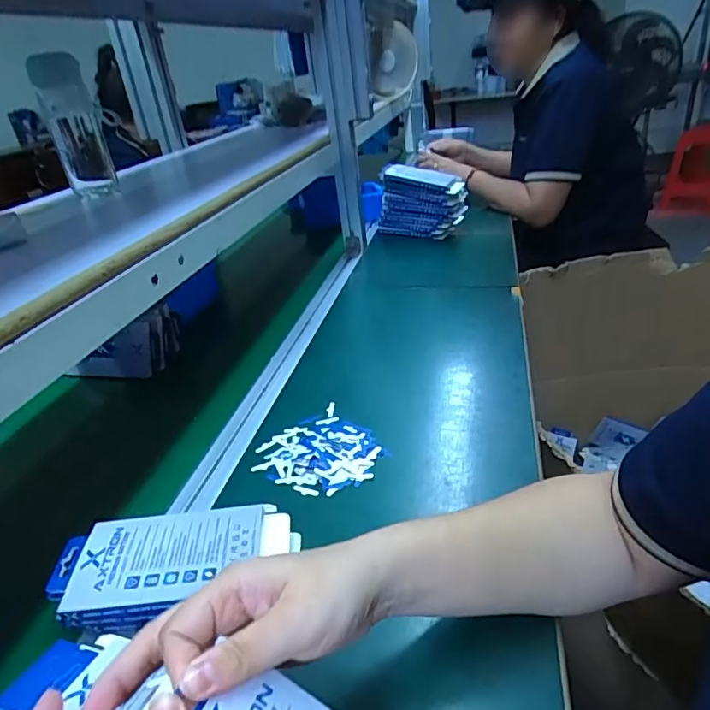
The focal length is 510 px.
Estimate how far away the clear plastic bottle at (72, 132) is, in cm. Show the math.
Edges: (48, 52), (96, 193)
True size ≈ 19.2 cm
Size in the image = √((96 - 48)² + (193 - 52)²) = 149 px
Distance from the camera = focal length · true size / size in the image = 510 · 19.2 / 149 = 65.7 cm
